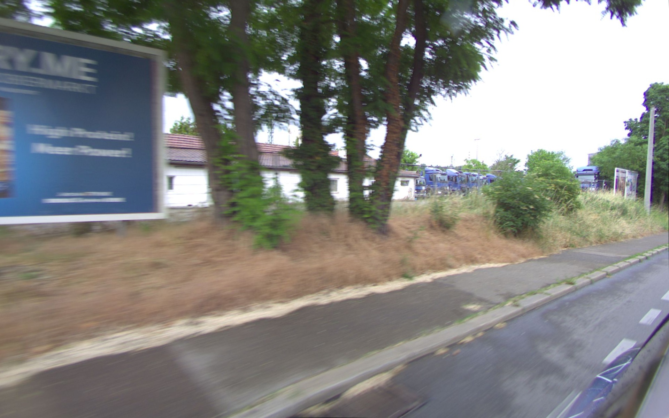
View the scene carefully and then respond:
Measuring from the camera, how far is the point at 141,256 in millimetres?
4586

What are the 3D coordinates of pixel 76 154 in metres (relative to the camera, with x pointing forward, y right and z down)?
(5.41, -3.96, -0.75)

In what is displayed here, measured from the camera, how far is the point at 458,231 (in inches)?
374

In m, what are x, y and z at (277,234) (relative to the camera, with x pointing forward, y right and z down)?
(5.50, -0.84, 0.45)

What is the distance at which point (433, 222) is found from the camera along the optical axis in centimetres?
934

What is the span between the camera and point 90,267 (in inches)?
170

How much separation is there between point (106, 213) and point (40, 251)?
1066 mm

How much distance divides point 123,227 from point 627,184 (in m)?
39.5

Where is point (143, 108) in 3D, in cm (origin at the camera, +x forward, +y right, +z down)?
(586, -316, -157)

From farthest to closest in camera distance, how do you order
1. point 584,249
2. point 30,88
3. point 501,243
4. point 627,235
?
point 627,235, point 584,249, point 501,243, point 30,88

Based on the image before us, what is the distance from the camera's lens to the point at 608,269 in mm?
8083

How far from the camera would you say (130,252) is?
478 centimetres

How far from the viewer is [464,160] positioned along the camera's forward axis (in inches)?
2216

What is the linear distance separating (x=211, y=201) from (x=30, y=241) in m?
2.65

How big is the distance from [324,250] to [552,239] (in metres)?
8.73

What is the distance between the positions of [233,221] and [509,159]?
68607 mm

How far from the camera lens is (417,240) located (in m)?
7.99

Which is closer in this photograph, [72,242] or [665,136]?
[72,242]

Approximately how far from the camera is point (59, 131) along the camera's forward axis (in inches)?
208

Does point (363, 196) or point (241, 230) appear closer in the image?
point (241, 230)

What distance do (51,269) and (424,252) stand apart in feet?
20.6

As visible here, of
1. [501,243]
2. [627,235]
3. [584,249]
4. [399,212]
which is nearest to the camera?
[501,243]
